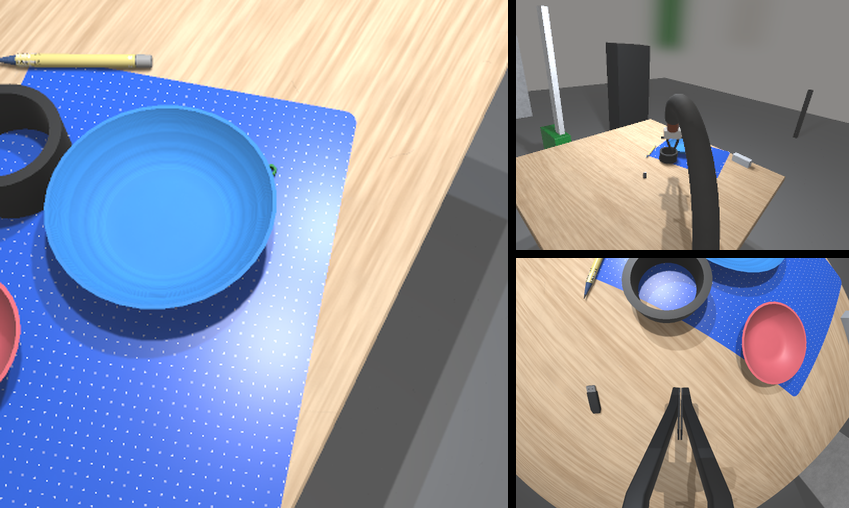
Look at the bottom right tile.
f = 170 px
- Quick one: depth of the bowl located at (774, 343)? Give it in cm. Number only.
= 21.9
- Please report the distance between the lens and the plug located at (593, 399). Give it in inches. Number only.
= 8.5
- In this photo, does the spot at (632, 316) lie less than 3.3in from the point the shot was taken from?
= No
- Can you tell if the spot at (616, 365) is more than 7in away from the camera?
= Yes
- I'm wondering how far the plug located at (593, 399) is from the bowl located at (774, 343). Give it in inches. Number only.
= 10.8
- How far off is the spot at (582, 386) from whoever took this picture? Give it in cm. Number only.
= 21.8
